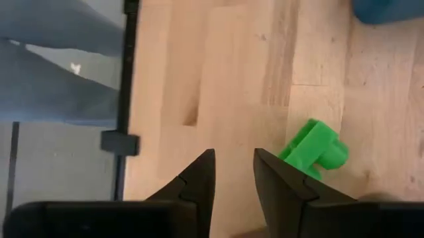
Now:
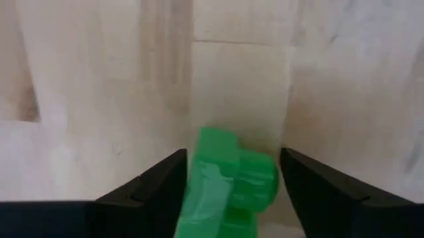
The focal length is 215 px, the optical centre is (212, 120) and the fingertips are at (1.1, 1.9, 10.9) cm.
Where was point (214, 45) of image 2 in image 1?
[303, 87]
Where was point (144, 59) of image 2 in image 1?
[266, 93]
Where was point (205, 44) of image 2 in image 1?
[298, 86]
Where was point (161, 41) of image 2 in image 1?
[275, 84]
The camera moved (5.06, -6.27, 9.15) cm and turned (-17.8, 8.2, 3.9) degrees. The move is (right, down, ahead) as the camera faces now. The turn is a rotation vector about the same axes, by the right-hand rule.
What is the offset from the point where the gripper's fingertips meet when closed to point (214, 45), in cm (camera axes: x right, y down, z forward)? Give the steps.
Same point in image 1: (303, 87)
Lens distortion: small
Without the rotation = (303, 87) rotated by (17.8, -8.2, -3.9) degrees = (271, 11)
Parallax in x = 271 - 214 = 57 px
Pixels from centre = 271 - 212 = 59 px
Depth = (focal length * move right - pixels from centre * move ahead) / parallax = (215 * 5.06 - 59 * 9.15) / 57 = (1087.9 - 539.85) / 57 = 548.05 / 57 = 9.6 cm
Right of the camera = (x - centre x) * depth / focal length = (214 - 212) * 9.6 / 215 = 0.1 cm
Down from the camera = (y - centre y) * depth / focal length = (45 - 120) * 9.6 / 215 = -3.3 cm
From the fingertips = (right, down, depth) - fingertips = (0.1, -3.3, 9.6) - (1.1, 1.9, 10.9) = (-1.0, -5.2, -1.3) cm
Between the fingers? no
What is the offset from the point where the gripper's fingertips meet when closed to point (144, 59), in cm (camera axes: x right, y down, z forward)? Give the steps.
Same point in image 1: (266, 93)
Lens distortion: small
Without the rotation = (266, 93) rotated by (17.8, -8.2, -3.9) degrees = (233, 19)
Parallax in x = 233 - 144 = 89 px
Pixels from centre = 233 - 212 = 21 px
Depth = (focal length * move right - pixels from centre * move ahead) / parallax = (215 * 5.06 - 21 * 9.15) / 89 = (1087.9 - 192.15) / 89 = 895.75 / 89 = 10.1 cm
Right of the camera = (x - centre x) * depth / focal length = (144 - 212) * 10.1 / 215 = -3.2 cm
Down from the camera = (y - centre y) * depth / focal length = (59 - 120) * 10.1 / 215 = -2.9 cm
From the fingertips = (right, down, depth) - fingertips = (-3.2, -2.9, 10.1) - (1.1, 1.9, 10.9) = (-4.3, -4.8, -0.8) cm
Between the fingers? no
